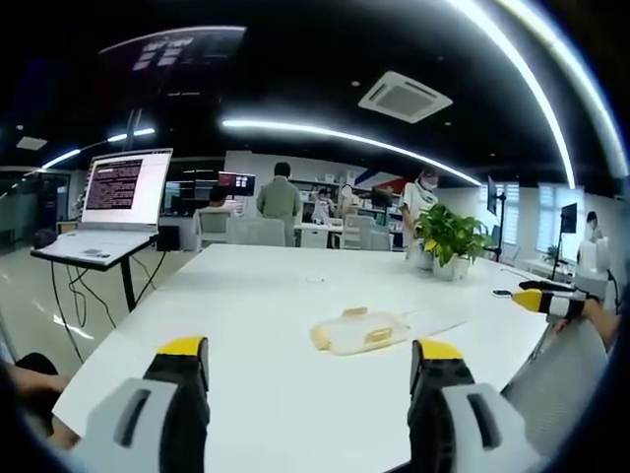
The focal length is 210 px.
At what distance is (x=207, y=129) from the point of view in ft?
12.235

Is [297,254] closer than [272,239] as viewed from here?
Yes

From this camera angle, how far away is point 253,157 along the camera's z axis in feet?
17.048

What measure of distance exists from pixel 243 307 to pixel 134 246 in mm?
294

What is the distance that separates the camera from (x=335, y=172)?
5.669m

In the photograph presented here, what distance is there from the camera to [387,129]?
3.392 meters

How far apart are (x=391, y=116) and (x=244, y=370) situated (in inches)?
149.81

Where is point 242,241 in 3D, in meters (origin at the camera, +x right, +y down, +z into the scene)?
(-0.507, -0.018, 1.468)

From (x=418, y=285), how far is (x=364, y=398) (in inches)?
23.60

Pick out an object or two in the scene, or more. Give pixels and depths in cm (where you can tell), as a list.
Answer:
- white table (256, 296): 51.7 cm
- laptop (118, 202)
- clear plastic food container (359, 331)

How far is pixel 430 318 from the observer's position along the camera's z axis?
434 millimetres

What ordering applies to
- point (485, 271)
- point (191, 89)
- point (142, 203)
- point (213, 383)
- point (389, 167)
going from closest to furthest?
point (213, 383) < point (142, 203) < point (485, 271) < point (191, 89) < point (389, 167)

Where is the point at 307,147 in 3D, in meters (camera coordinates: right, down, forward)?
(-0.113, -2.597, 5.149)

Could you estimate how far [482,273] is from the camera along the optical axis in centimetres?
91.8

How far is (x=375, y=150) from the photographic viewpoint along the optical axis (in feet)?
15.983

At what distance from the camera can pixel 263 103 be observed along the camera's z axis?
285.4cm

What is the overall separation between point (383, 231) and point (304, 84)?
2.504 meters

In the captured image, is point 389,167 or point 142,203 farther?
point 389,167
